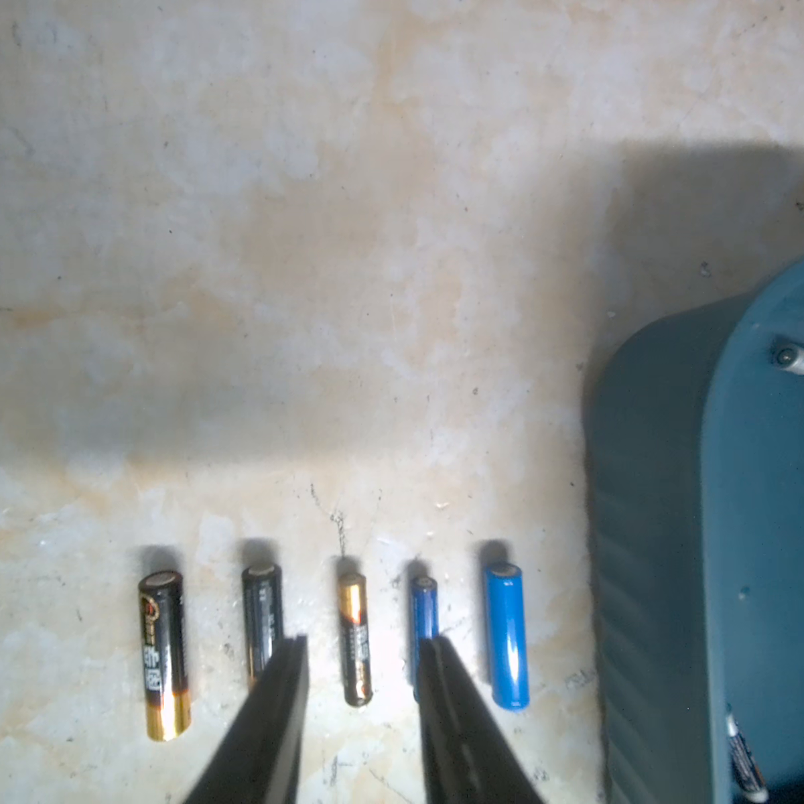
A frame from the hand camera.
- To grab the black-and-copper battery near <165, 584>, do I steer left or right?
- left
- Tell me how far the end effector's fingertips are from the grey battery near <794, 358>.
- about 20.1 centimeters
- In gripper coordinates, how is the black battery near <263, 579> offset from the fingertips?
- 3.8 centimeters to the left, then 2.9 centimeters down, then 4.7 centimeters forward
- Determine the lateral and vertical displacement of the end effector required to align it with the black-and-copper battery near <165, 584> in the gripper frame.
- 6.9 centimeters to the left, then 2.8 centimeters down
